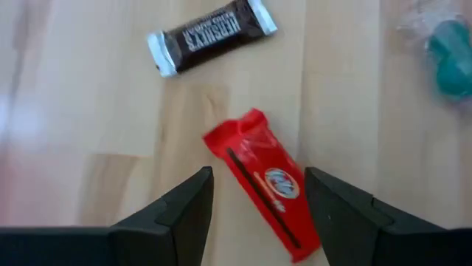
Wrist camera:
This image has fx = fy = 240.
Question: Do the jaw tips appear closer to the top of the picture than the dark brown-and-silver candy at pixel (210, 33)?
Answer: No.

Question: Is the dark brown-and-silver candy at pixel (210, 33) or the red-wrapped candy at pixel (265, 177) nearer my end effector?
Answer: The red-wrapped candy.

